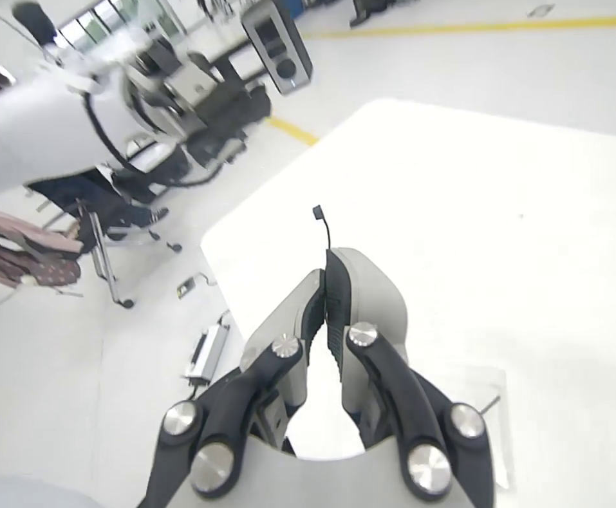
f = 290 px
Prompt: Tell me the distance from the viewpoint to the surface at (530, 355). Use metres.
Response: 0.273 metres

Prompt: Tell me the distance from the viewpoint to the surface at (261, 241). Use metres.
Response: 0.598 metres

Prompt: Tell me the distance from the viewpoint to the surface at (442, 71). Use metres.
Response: 2.038 metres

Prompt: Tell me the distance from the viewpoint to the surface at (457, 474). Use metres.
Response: 0.057 metres

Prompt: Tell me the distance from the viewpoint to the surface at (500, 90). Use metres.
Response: 1.635 metres

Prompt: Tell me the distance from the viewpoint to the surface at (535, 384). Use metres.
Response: 0.258 metres

